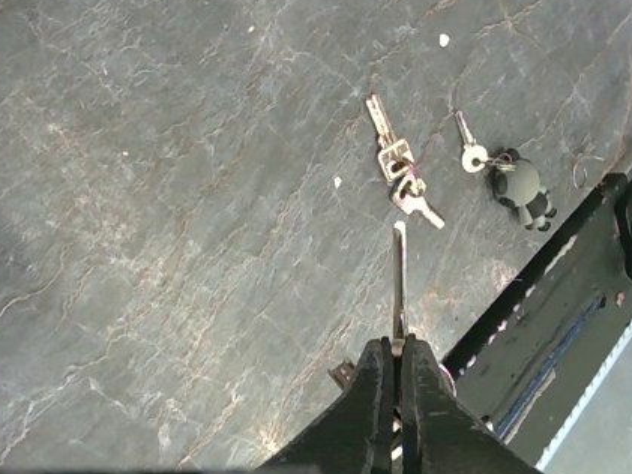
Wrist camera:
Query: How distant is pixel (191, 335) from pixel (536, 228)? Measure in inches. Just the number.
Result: 9.2
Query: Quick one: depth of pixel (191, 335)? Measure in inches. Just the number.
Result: 10.1
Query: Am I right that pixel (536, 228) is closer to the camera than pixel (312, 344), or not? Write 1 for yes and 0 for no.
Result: 0
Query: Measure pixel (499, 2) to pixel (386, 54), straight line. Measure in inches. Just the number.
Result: 3.6
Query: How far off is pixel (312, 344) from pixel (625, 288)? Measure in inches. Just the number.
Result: 11.9
